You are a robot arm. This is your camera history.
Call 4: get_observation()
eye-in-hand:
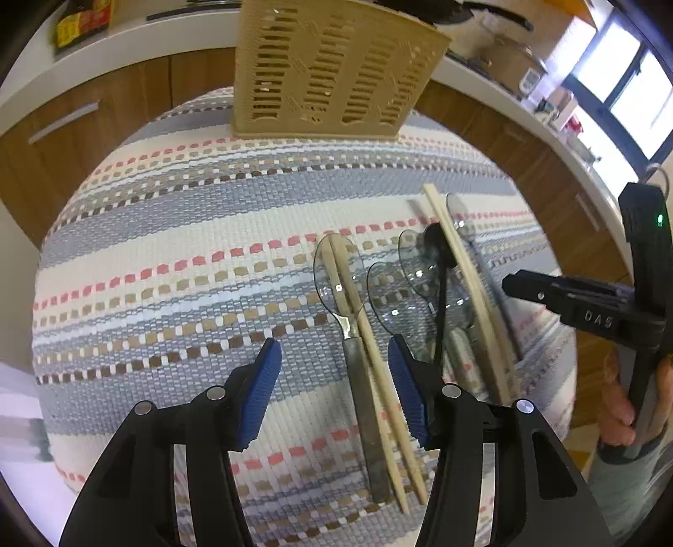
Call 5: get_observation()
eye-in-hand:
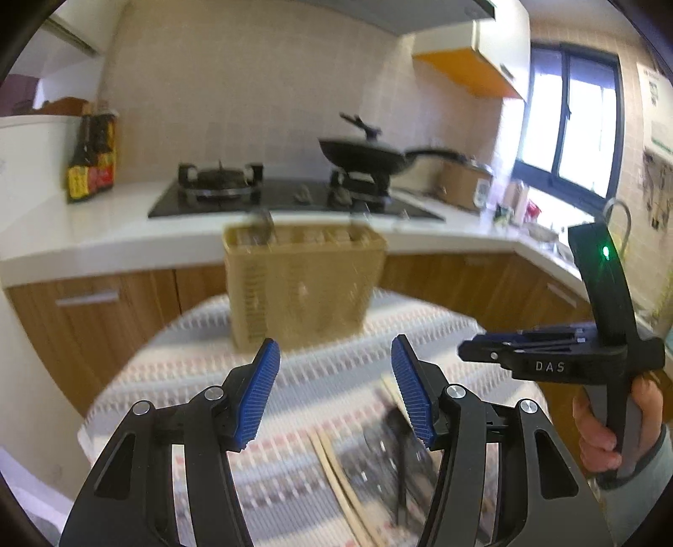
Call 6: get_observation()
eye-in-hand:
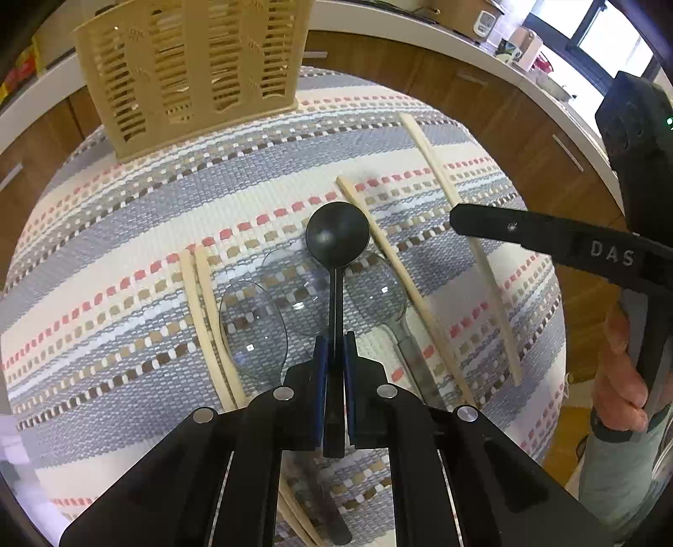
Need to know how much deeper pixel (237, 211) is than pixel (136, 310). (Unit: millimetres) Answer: 37
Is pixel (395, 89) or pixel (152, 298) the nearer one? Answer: pixel (152, 298)
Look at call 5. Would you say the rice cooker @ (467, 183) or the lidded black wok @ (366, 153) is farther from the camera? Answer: rice cooker
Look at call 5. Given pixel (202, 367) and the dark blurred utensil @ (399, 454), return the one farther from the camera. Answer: pixel (202, 367)
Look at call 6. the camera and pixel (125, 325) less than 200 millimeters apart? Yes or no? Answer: Yes.
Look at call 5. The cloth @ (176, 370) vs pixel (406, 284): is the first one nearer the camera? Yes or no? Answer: Yes.
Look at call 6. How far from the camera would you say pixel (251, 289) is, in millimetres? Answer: 142
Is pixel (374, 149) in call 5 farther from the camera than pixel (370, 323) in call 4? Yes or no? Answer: Yes.
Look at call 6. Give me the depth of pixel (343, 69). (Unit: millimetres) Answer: 327
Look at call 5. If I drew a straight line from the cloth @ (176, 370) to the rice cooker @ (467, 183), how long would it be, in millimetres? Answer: 1207
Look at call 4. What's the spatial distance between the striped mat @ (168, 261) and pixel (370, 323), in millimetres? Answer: 136
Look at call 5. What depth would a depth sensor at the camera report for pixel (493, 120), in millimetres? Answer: 1031
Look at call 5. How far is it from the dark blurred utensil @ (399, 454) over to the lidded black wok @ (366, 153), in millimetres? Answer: 650
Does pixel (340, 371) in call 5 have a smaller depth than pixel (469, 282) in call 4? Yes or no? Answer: No.
